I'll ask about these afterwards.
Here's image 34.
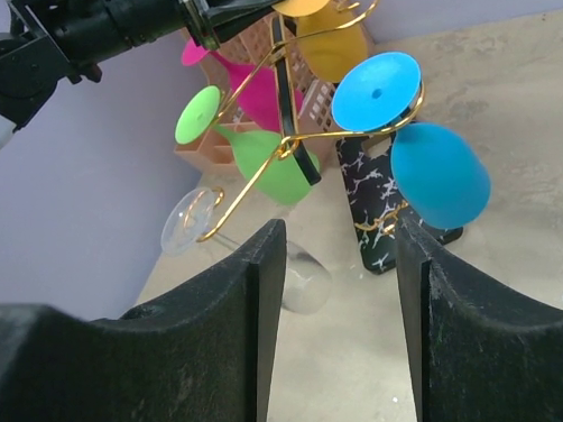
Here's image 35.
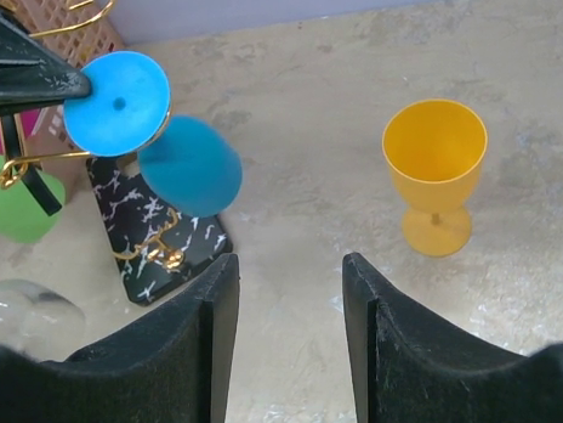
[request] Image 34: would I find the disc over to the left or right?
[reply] Right.
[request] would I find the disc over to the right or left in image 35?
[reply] Left.
